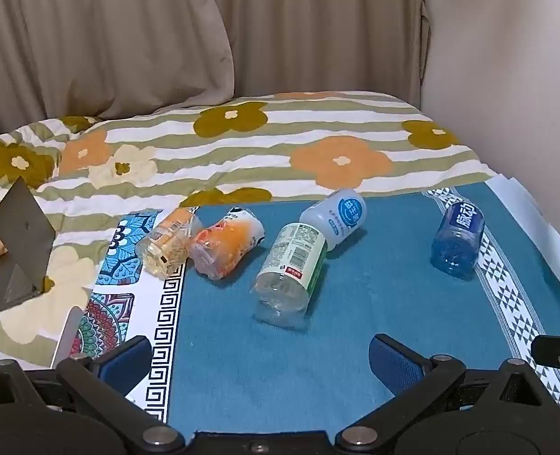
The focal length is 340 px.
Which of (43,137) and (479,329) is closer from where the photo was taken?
(479,329)

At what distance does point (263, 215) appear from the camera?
509mm

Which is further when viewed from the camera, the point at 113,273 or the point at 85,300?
the point at 85,300

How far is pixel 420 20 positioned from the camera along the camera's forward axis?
1187 millimetres

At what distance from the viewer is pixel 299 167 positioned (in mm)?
935

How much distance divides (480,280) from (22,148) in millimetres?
1489

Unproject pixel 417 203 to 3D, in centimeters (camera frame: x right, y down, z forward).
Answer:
(22.2, -4.2, 51.5)

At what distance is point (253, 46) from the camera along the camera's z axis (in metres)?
1.315

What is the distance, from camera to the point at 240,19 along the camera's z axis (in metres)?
1.224

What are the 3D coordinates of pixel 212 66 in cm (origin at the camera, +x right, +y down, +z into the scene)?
(-25.9, -65.1, 123.4)

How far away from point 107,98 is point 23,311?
1175 millimetres

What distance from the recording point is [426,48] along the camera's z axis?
1.262 m

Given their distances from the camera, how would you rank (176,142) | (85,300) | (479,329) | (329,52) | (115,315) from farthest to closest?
1. (329,52)
2. (176,142)
3. (85,300)
4. (115,315)
5. (479,329)

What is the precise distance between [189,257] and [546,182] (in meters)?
1.015

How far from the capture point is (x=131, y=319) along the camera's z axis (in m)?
0.368

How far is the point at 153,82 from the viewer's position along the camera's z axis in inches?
51.55

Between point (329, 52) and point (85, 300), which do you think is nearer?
point (85, 300)

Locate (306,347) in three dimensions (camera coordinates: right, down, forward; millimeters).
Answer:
(28, 125, 339)

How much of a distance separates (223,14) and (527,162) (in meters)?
1.233

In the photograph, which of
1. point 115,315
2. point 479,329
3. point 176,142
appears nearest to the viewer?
point 479,329

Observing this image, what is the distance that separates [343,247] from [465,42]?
3.668 ft

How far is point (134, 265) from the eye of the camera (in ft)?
1.428

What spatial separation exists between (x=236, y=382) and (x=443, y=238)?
29.6 cm
